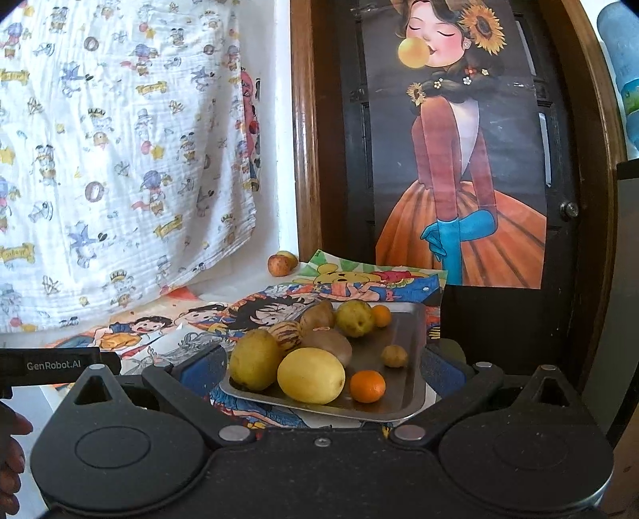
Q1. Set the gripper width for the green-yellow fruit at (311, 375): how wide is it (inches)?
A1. 2.4 in

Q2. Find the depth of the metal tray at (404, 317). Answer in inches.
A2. 17.7 in

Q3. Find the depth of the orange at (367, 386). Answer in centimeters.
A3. 25.1 cm

